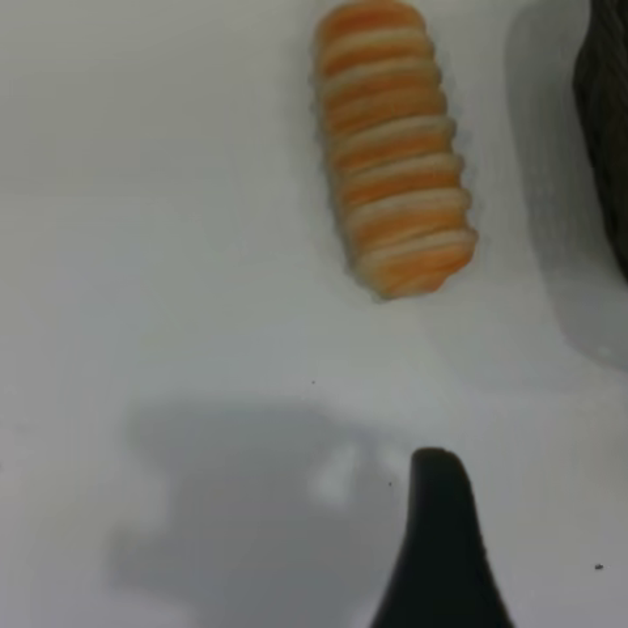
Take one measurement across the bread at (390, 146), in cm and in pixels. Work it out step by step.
Actual size ≈ 6.5 cm
Endpoints: (324, 160), (454, 133)
Apparent size = sqrt((454 - 324)^2 + (160 - 133)^2) = 133 px
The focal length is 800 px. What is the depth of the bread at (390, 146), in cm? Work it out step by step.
Depth = focal length * actual size / apparent size = 800 * 6.5 / 133 = 39.1 cm
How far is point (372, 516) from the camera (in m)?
0.388
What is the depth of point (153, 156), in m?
0.410
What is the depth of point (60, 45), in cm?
41.6
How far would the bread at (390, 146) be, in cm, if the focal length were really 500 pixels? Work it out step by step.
Depth = focal length * actual size / apparent size = 500 * 6.5 / 133 = 24.4 cm
